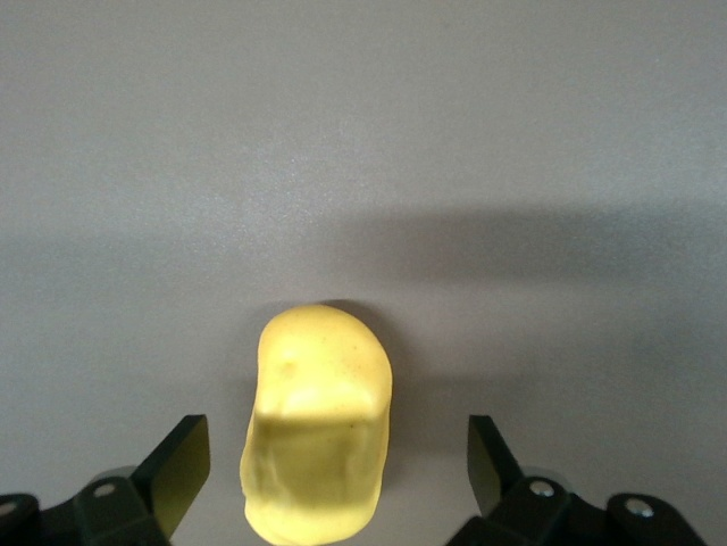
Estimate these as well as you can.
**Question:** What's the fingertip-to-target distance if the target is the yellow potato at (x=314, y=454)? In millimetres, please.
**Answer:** 17

